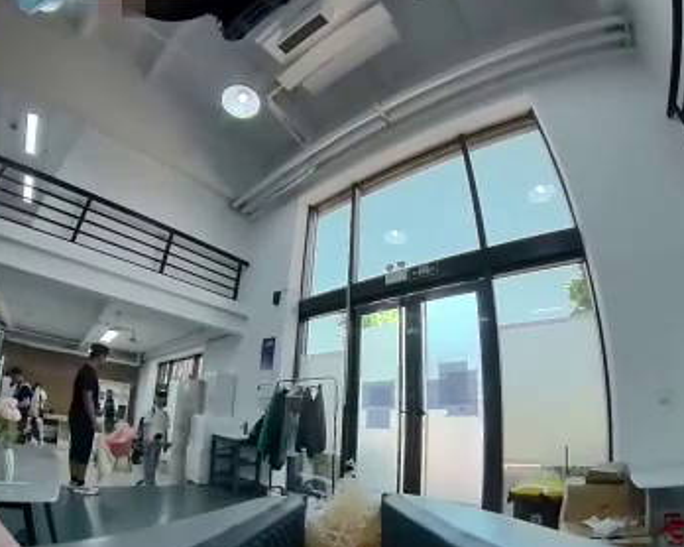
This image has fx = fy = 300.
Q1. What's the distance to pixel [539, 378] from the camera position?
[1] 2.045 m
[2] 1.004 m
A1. [1] 2.045 m

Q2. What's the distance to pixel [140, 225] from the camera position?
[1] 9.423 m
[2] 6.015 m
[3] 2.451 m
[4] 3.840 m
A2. [4] 3.840 m

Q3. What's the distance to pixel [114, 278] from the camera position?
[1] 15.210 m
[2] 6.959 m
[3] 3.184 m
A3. [3] 3.184 m

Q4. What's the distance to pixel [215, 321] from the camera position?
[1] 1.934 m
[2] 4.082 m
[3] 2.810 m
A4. [2] 4.082 m

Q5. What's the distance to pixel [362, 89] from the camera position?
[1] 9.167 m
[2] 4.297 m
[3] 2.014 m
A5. [2] 4.297 m

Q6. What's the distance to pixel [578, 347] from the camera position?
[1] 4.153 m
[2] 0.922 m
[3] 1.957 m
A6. [3] 1.957 m

